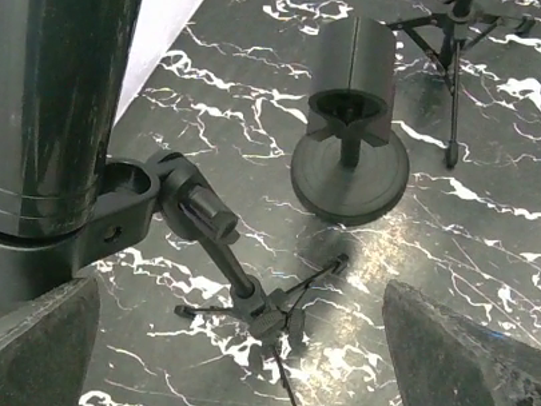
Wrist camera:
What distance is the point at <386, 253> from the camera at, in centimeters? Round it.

47 centimeters

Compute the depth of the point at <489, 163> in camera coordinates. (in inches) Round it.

20 inches

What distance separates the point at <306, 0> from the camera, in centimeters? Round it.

59 centimeters

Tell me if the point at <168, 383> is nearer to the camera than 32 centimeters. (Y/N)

N

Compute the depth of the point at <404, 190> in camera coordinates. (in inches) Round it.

19 inches

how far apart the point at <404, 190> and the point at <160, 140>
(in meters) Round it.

0.25 meters

